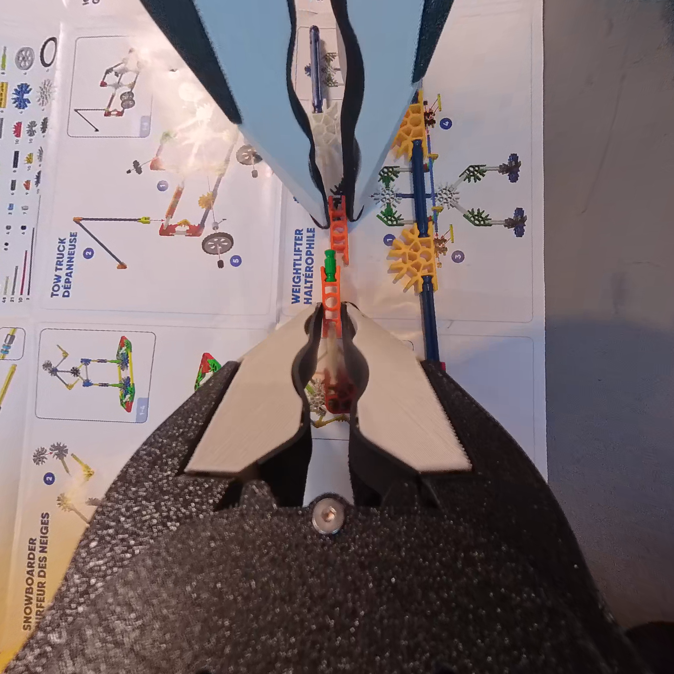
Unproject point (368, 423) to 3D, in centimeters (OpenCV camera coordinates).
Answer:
(0.8, 2.3, 7.5)

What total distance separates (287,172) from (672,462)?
0.231 m

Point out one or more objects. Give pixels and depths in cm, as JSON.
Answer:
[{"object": "orange connector", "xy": [331, 291], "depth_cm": 15.7}, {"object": "printed instruction sheet", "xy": [145, 291], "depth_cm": 16.5}, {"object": "red connector", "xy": [341, 395], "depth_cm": 15.2}, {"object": "grey table", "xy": [601, 255], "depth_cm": 15.1}, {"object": "short green rod", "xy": [330, 264], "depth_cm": 14.8}]

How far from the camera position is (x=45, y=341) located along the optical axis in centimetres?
16.6

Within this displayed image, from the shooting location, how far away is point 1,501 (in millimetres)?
160

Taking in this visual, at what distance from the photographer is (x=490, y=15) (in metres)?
0.164

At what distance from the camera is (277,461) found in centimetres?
6.6

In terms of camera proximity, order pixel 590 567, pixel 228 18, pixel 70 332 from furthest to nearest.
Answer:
pixel 70 332
pixel 590 567
pixel 228 18

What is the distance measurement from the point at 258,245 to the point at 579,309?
17.9 cm

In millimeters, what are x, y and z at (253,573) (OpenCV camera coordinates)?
(-13, 37, 45)

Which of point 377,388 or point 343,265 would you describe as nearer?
point 377,388

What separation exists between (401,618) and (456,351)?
129mm

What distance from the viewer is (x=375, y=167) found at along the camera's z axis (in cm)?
12.5

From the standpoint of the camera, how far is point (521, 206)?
0.512ft

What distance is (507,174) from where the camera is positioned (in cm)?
15.8

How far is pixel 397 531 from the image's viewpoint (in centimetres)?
5.0

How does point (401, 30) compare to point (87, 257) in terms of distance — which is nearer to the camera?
point (401, 30)

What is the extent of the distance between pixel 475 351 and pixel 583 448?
0.072 m
